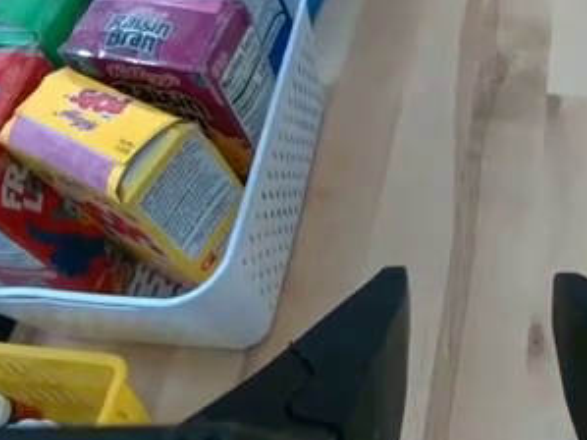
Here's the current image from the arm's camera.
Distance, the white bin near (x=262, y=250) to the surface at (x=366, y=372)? 234 millimeters
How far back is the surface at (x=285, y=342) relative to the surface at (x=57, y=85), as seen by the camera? 63 millimeters
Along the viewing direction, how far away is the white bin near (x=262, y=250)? 303 millimeters
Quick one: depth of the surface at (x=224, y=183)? 280 millimeters
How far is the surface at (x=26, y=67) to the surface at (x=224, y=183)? 95 millimeters
